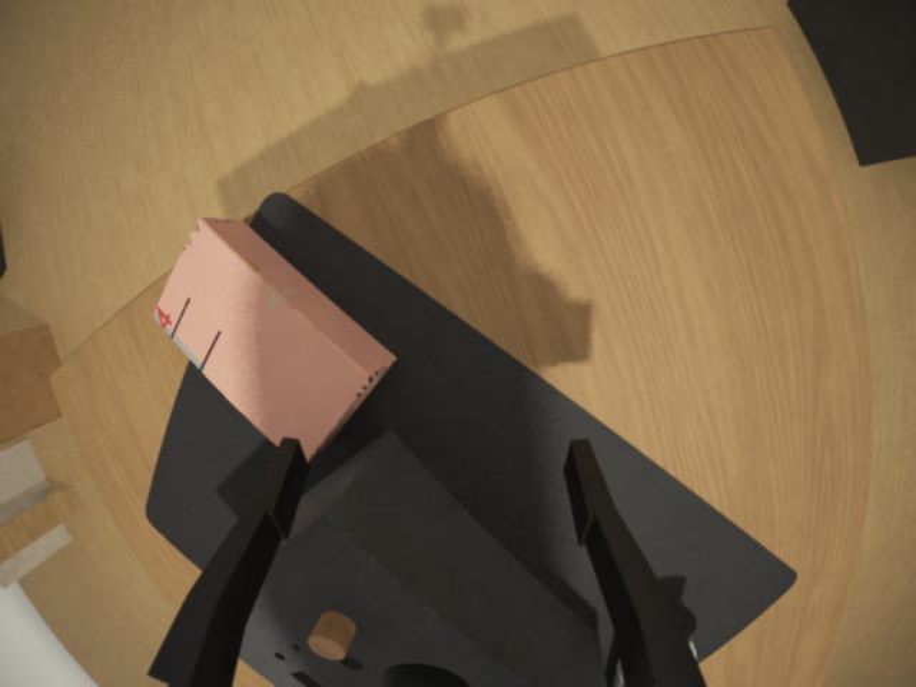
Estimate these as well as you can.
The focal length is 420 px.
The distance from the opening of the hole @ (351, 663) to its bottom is 0.4 cm.
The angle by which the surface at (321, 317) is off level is 90°.
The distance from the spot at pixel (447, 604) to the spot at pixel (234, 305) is 14.2 cm.
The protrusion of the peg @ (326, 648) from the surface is 1.3 cm.
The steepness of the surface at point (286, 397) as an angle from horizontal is 0°.
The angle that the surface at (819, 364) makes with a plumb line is 90°.
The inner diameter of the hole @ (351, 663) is 1.1 cm.
